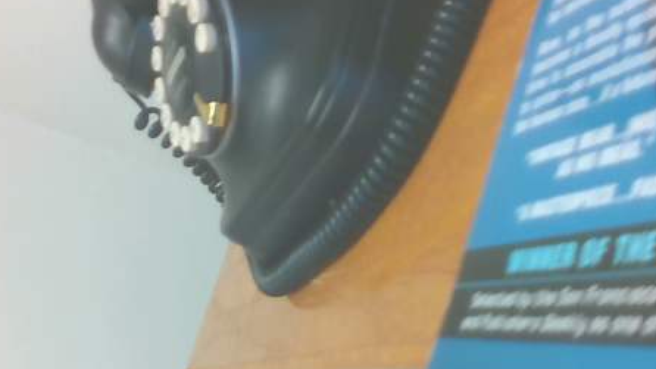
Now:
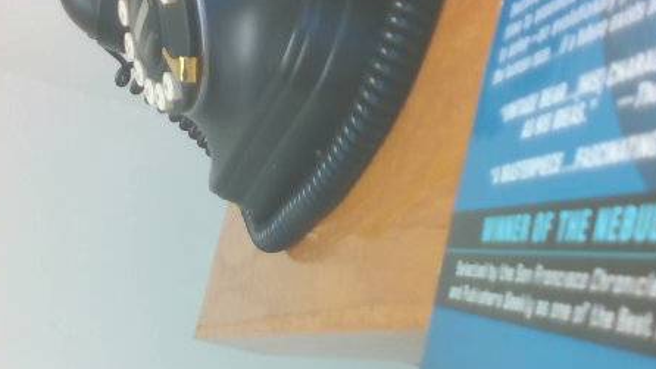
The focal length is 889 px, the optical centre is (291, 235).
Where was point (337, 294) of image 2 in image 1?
[341, 336]
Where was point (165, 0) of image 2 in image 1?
[202, 49]
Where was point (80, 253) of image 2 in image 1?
[66, 297]
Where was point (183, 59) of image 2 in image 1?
[213, 104]
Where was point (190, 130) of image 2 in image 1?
[203, 175]
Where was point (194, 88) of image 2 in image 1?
[220, 133]
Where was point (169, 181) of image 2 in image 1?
[162, 234]
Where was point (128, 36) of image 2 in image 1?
[160, 80]
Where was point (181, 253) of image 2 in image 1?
[167, 306]
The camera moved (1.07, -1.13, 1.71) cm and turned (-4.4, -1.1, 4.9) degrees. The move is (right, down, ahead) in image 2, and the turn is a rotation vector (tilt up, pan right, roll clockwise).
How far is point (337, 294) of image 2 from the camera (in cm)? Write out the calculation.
In image 1: (341, 336)
Lens distortion: small
With the camera's turn undone = (341, 336) rotated by (4.4, 1.1, -4.9) degrees = (363, 262)
Disparity in y = 262 - 294 = -32 px
Pixels from centre = 262 - 235 = 27 px
Depth = (focal length * move down - pixels from centre * move ahead) / disparity = (889 * (-1.13) - 27 * 1.71) / (-32) = (-1004.57 - 46.17) / (-32) = -1050.74 / (-32) = 32.8 cm
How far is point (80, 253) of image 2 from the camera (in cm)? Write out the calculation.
In image 1: (66, 297)
Lens distortion: small
With the camera's turn undone = (66, 297) rotated by (4.4, 1.1, -4.9) degrees = (88, 247)
Disparity in x = 88 - 80 = 8 px, too small to triangulate
Estimated depth: about 164.1 cm
